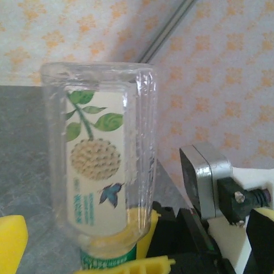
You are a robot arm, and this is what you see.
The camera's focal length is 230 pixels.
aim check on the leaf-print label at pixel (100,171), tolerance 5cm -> yes
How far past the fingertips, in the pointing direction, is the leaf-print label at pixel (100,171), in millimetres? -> ~18mm
